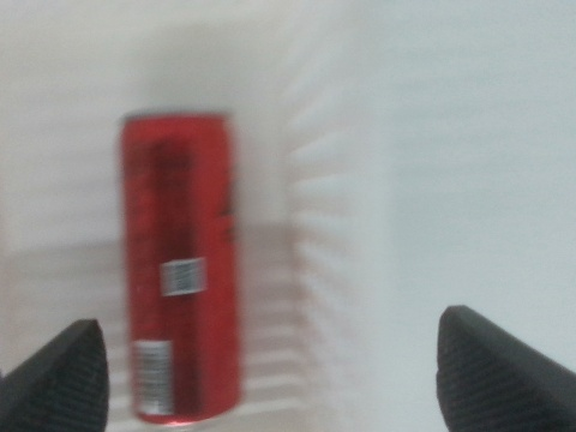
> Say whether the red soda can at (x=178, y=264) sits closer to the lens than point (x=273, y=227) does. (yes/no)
Yes
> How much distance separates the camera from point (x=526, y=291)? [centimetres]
Its depth is about 30.5 cm.
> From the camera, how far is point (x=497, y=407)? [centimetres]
The depth is 9.7 cm.
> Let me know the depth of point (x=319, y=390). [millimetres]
It's 275 mm away.
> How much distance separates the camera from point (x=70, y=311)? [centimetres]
Depth: 27.6 cm.
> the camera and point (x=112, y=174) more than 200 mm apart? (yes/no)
Yes
